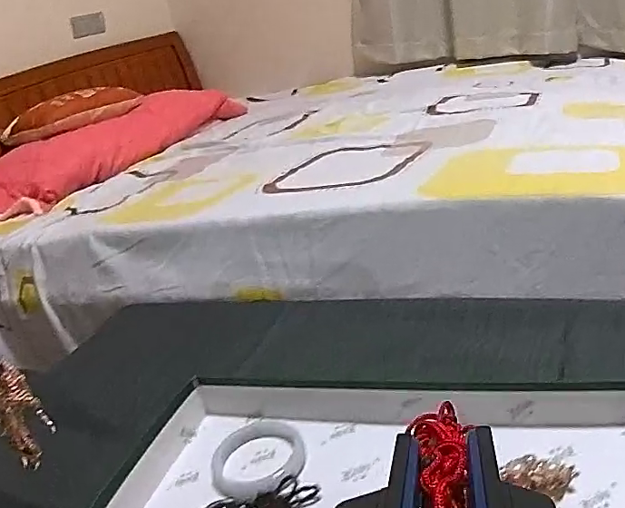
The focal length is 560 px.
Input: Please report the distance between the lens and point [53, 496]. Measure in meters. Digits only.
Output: 0.384
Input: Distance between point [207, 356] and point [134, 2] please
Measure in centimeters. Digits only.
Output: 209.1
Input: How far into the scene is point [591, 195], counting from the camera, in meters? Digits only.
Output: 0.476
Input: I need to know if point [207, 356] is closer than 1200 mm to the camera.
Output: yes
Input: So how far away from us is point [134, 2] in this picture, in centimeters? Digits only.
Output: 213.9
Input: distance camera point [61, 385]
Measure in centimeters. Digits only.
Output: 55.0
